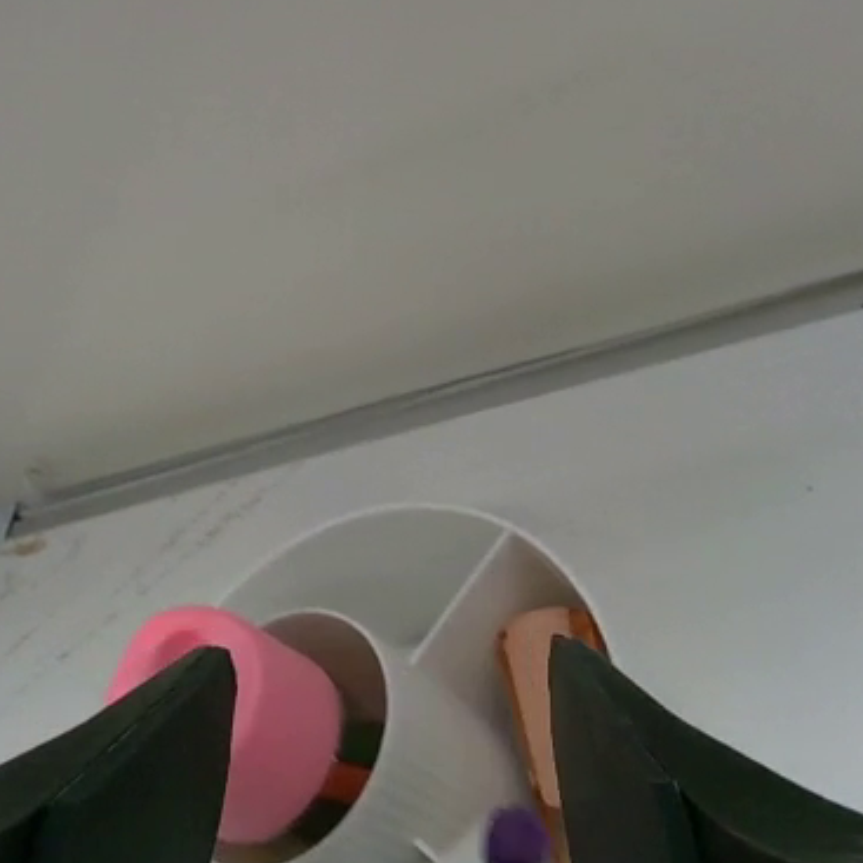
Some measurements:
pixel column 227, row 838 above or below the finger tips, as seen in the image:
Below.
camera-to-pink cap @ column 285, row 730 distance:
19 centimetres.
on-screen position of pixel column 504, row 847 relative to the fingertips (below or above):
Below.
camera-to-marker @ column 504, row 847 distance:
18 centimetres.
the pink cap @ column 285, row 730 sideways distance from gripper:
Left: 2 centimetres.
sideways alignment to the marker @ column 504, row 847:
Right: 2 centimetres.
